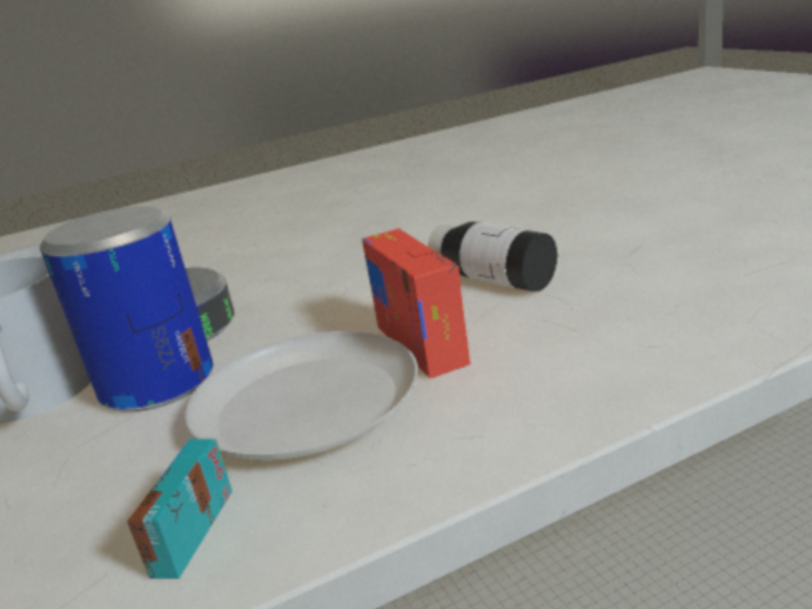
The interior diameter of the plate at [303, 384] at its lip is 13 centimeters.
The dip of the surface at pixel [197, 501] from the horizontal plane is 90°.
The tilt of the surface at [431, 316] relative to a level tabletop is 90°.
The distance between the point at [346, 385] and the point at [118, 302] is 14 centimeters.
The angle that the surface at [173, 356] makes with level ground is 90°.
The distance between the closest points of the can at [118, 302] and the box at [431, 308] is 11 centimeters.
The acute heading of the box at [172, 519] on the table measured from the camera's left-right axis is 79°.
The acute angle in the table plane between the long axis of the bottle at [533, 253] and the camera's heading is 41°.
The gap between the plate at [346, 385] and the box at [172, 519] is 1 centimeter.
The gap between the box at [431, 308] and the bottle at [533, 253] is 6 centimeters.
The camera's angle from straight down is 66°.
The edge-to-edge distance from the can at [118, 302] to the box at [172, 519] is 10 centimeters.
